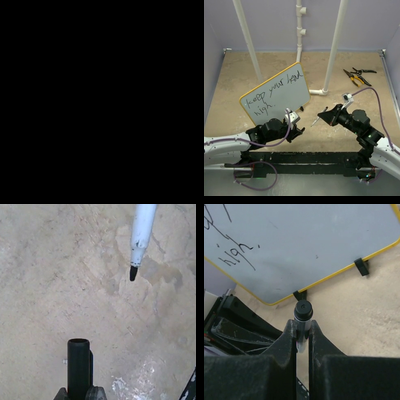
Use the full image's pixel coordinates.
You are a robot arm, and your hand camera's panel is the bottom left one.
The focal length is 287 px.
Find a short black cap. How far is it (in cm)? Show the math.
Pixel: (78, 369)
Endpoints: (67, 380), (92, 380)
Size in pixels = 92 − 67 = 25 px
Actual size ≈ 1.2 cm
Distance from the camera = focal length × actual size ÷ size in pixels = 287 × 1.2 ÷ 25 = 13.8 cm
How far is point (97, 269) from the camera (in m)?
0.26
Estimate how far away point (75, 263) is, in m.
0.25
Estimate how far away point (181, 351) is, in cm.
25.9
